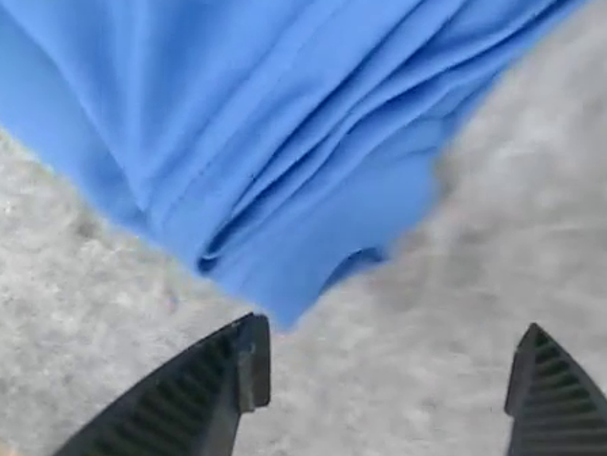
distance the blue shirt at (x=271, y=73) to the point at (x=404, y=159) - 4.1 cm.
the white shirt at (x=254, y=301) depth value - Not visible.
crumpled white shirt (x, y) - No crumpled white shirt in view.
